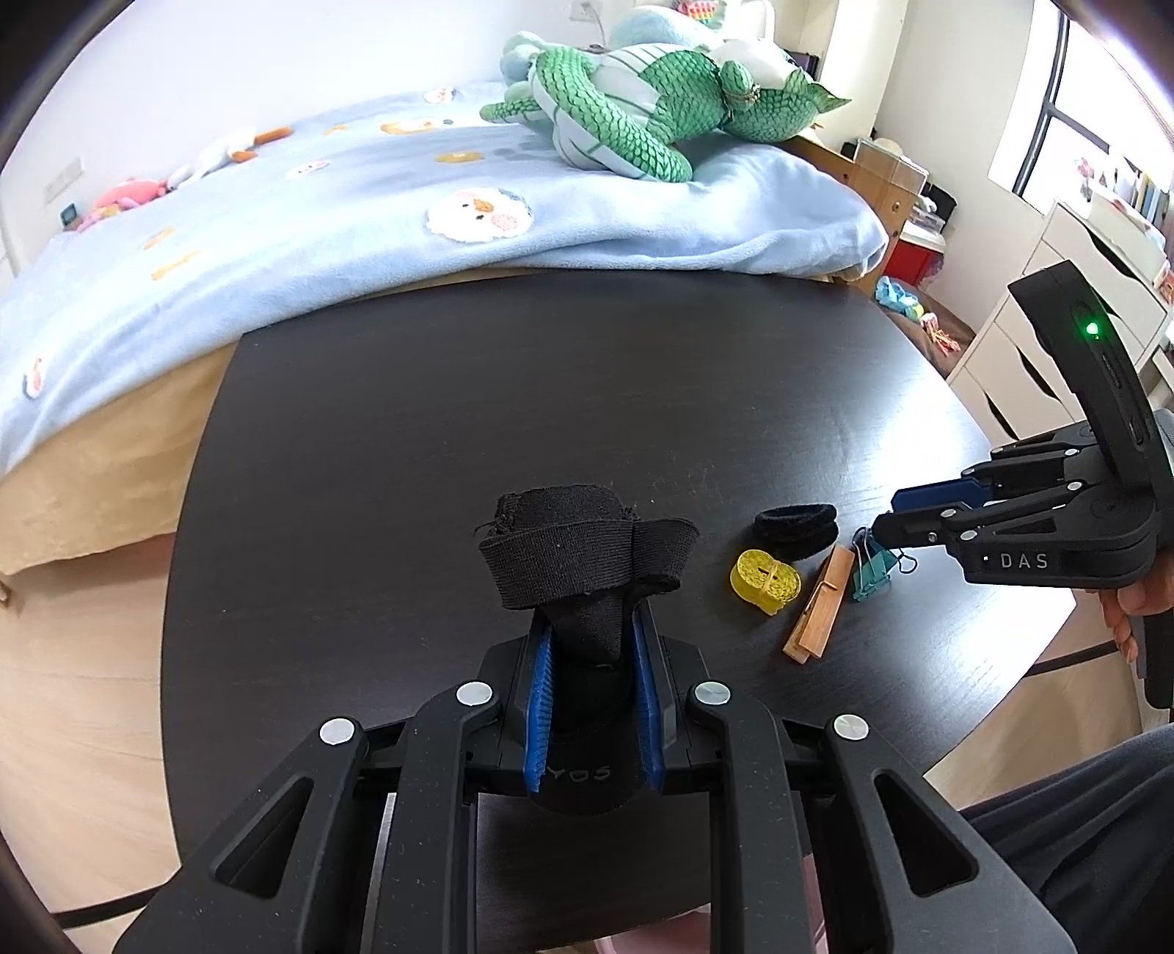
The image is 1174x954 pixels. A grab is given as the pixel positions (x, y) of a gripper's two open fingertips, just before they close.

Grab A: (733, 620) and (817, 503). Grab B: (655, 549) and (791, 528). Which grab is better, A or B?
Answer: A

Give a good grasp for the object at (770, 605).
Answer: [[733, 609], [798, 495]]

